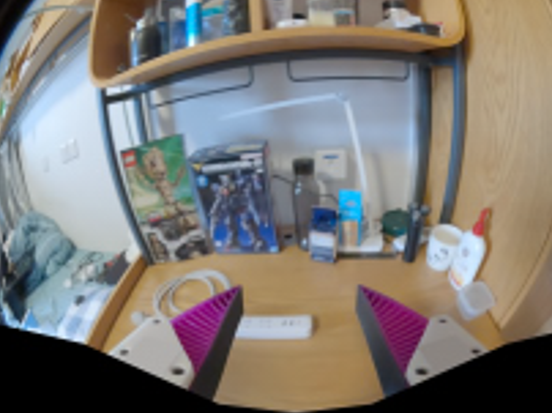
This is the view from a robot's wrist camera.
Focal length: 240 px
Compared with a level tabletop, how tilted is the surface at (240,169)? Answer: Roughly 89°
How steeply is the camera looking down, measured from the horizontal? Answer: Roughly 27°
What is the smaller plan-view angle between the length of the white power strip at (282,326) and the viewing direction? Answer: Roughly 82°
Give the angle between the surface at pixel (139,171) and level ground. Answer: Roughly 85°
